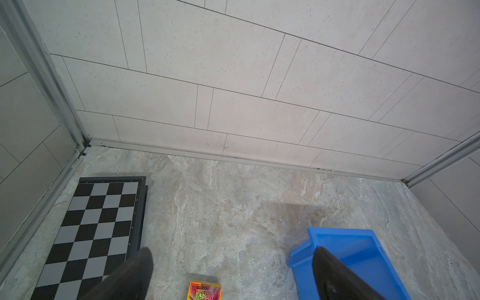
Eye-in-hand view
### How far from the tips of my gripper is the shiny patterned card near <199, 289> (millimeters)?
Roughly 265 millimeters.

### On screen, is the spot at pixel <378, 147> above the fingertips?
Yes.

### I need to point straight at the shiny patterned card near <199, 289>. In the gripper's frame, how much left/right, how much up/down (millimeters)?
Left: 63 millimeters / down: 239 millimeters.

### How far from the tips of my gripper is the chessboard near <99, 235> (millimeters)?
Roughly 319 millimeters.

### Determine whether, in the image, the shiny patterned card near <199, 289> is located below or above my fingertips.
Below.

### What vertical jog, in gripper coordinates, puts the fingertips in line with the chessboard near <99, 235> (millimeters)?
Down: 163 millimeters.

